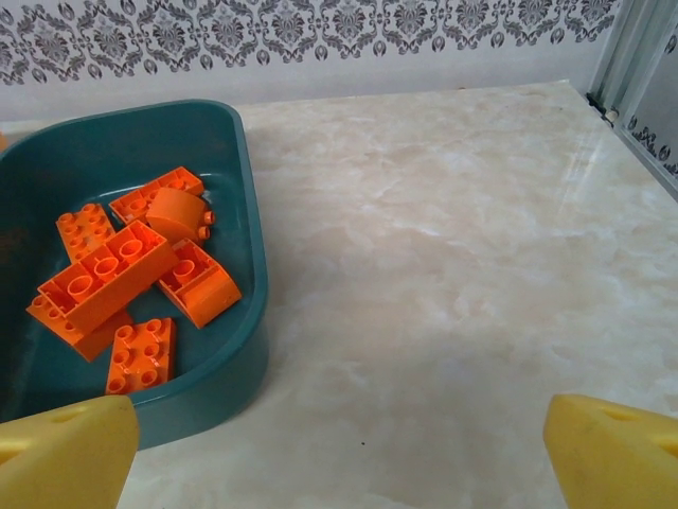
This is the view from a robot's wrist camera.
> A cursor meant for the orange brick located at (86, 228) was placed on the orange lego located at (201, 288) by mistake. Which direction, as seen in this photo, corrects it: left or right?
(1) left (2) right
(1) left
> To slide the orange brick located at (86, 228) until it touches the orange lego located at (201, 288), which way, left or right, must the orange brick located at (86, 228) be pushed as seen in the image?
(1) right (2) left
(1) right
